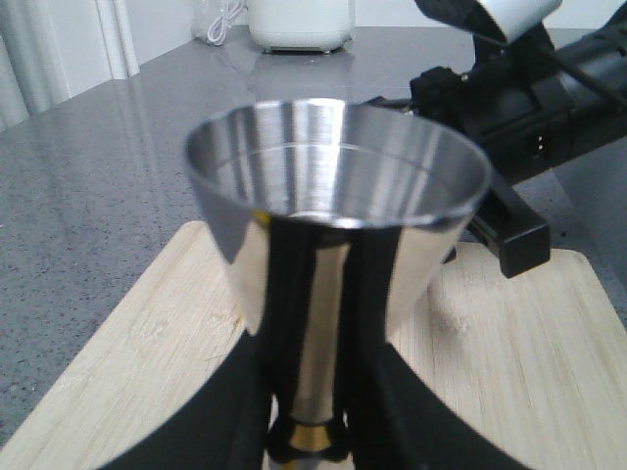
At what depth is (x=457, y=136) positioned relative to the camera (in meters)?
0.085

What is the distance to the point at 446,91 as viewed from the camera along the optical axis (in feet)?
0.738

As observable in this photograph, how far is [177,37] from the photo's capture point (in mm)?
1020

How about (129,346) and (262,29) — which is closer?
(129,346)

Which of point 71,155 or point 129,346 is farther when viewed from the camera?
point 71,155

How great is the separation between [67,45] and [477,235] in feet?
2.283

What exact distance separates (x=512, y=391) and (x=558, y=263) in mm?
118

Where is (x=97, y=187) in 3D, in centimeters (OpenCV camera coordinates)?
(-20.2, -2.6, 45.4)

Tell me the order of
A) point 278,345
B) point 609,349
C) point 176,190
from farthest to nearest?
point 176,190, point 609,349, point 278,345

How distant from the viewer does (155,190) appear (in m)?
0.449

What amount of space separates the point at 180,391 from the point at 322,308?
18.4 cm

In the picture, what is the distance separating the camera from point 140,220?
401mm

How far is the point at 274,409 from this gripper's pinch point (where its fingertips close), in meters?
0.020

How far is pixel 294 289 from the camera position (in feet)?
0.214

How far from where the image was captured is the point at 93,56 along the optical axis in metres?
0.756

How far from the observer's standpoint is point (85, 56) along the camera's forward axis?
0.739m

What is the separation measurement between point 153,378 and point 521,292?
0.679 ft

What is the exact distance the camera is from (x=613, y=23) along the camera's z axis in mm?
250

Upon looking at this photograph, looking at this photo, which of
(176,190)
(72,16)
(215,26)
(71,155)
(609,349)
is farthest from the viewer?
(215,26)

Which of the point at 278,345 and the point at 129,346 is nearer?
the point at 278,345

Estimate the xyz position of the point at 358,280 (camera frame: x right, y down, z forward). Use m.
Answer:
(0.006, 0.009, 0.063)

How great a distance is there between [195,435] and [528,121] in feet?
0.672

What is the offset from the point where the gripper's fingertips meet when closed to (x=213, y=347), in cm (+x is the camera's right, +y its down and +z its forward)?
(-5.2, 3.5, 13.4)

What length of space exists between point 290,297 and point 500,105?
0.619 ft

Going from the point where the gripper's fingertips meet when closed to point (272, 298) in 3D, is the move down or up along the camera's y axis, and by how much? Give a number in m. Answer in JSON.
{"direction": "up", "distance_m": 0.021}

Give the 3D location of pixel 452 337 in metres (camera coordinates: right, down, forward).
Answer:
(0.072, 0.063, 0.252)

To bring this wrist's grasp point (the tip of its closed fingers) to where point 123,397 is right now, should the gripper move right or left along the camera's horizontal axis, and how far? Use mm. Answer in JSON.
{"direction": "left", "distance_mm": 87}
